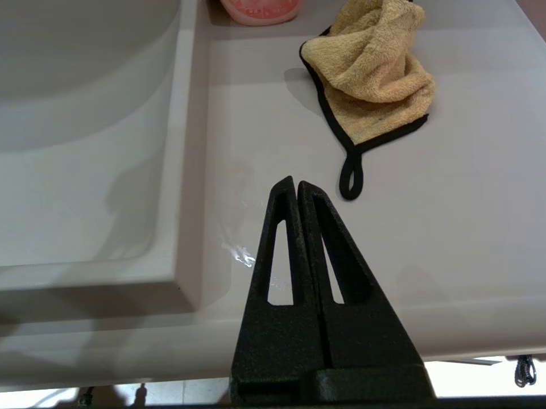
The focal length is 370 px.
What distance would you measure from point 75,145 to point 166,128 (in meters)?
0.167

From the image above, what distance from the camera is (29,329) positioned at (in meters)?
0.258

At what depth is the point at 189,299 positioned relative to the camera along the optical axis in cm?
23.9

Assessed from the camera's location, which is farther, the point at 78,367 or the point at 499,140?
the point at 499,140

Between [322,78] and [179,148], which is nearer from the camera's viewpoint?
[179,148]

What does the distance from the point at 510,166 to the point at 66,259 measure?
38.7 cm

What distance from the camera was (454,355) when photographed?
0.249 m

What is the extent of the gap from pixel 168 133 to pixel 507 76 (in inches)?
13.52

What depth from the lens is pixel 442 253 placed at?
0.907 ft

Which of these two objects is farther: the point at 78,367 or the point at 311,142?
the point at 311,142

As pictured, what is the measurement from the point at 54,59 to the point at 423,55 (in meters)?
0.413

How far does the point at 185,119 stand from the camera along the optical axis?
0.278 metres

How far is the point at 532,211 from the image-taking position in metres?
0.291

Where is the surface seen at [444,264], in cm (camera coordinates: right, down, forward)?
(12.8, 4.5, 27.2)

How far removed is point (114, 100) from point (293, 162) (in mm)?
215

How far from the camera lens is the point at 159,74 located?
366mm

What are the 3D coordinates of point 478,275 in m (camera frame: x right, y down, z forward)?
(0.152, 0.053, 0.267)

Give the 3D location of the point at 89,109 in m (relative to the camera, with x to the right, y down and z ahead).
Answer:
(-0.203, -0.105, 0.401)

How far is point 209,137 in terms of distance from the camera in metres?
0.341

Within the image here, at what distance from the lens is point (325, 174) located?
1.042ft

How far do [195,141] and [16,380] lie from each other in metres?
0.215
